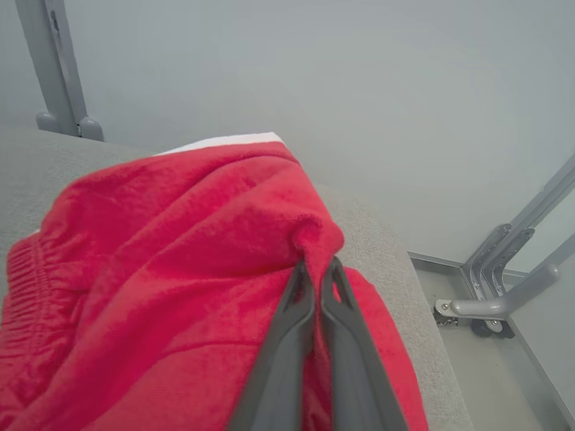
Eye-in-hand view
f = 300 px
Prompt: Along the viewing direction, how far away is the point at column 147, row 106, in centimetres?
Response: 58.3 cm.

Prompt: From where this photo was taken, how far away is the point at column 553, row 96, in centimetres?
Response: 49.4 cm.

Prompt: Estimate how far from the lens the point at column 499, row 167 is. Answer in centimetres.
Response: 58.7 cm.

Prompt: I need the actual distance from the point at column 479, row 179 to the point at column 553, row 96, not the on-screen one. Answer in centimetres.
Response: 18.8 cm.

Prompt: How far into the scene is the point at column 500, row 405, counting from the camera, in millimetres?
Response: 536 mm.

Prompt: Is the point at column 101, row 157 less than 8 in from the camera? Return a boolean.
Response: False

